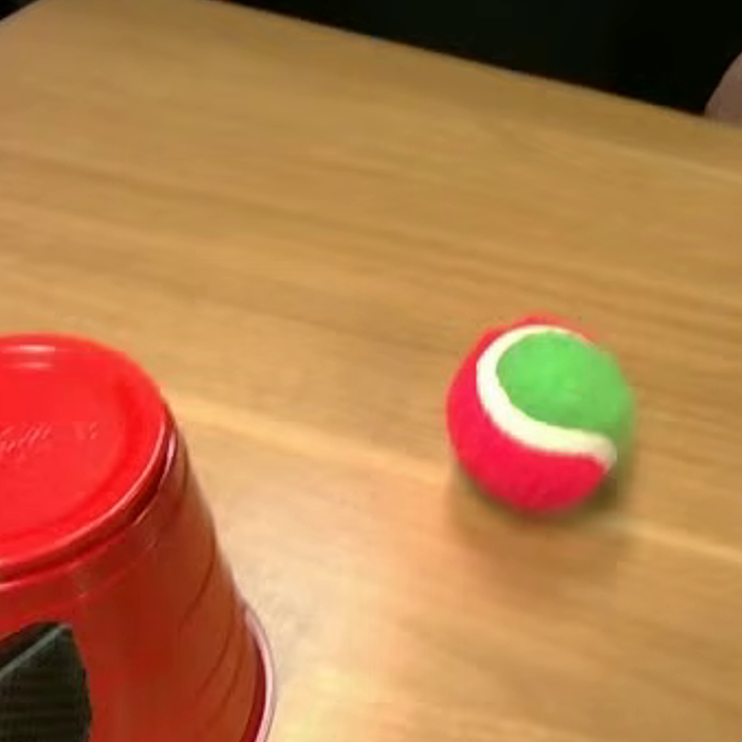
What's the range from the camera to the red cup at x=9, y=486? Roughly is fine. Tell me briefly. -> About 157 millimetres.
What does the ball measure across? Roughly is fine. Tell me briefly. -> Something like 62 millimetres.
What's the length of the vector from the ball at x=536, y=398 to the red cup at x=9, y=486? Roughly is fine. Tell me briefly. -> approx 159 millimetres
